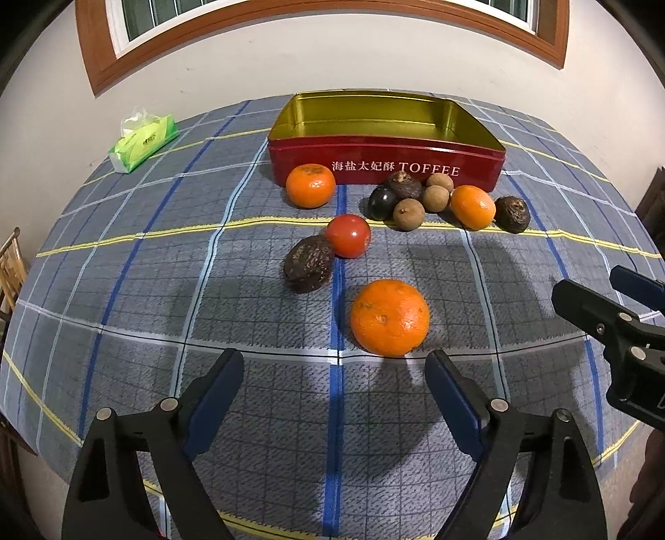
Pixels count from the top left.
Q: Is pixel x=432, y=375 more distant from the camera than 0.2 meters? Answer yes or no.
A: no
Q: How far back from the lens is pixel x=186, y=403? Roughly is fine.
A: Maybe 0.07 meters.
Q: Out of pixel x=413, y=413 and pixel x=481, y=131, which is closer in?
A: Pretty sure it's pixel x=413, y=413.
Q: What's the depth of pixel x=355, y=185 in this frame? Roughly is fine.
A: The depth is 0.23 meters.
